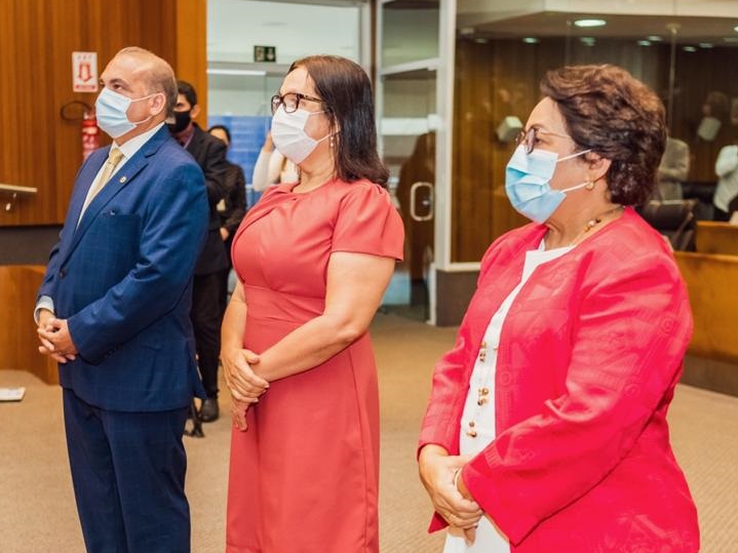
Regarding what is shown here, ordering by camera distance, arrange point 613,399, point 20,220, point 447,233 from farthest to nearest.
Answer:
point 447,233 > point 20,220 > point 613,399

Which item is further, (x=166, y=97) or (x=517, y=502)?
(x=166, y=97)

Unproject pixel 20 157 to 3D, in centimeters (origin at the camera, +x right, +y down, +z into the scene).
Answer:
(-252, -86, 797)

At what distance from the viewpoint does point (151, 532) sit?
301 centimetres

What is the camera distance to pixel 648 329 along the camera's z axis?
168cm

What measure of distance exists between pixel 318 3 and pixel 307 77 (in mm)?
7562

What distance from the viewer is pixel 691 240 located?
835cm

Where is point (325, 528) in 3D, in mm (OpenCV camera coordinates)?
(-94, 551, 2455)

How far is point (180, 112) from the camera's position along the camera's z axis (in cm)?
524

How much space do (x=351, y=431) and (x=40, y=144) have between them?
20.3ft

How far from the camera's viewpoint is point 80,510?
3.15 metres

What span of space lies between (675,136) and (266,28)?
3765mm

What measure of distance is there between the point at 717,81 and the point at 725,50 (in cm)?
27

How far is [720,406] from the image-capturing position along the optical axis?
6.84m

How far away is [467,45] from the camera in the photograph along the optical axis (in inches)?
373

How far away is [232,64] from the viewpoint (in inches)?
379

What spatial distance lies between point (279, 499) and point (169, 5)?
238 inches

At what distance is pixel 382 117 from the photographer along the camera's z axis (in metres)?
9.95

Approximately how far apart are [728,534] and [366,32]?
6.51 m

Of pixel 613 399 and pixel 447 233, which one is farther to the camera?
pixel 447 233

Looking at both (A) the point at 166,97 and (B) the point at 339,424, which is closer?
(B) the point at 339,424

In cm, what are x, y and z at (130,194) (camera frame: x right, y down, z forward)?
(-64, -22, 298)

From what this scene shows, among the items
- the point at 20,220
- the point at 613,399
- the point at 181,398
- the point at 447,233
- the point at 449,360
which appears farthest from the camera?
the point at 447,233
